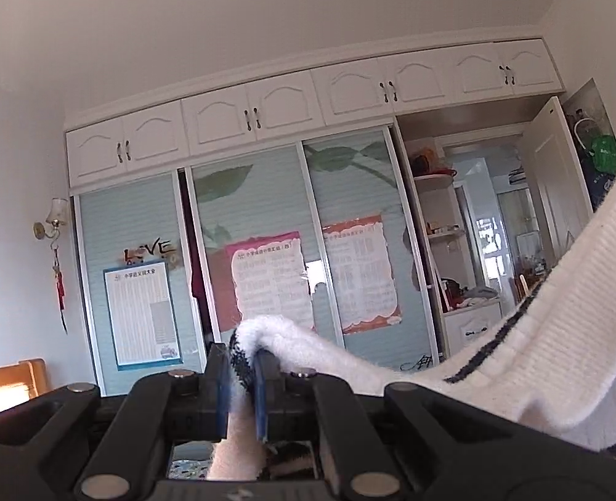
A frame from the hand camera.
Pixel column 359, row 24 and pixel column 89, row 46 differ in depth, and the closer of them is pixel column 89, row 46.
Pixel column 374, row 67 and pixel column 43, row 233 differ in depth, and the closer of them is pixel column 43, row 233.
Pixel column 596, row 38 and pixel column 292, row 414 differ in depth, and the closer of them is pixel column 292, row 414.
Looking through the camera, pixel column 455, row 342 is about 2.53 m away.
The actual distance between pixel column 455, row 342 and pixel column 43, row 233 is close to 2.42 m.
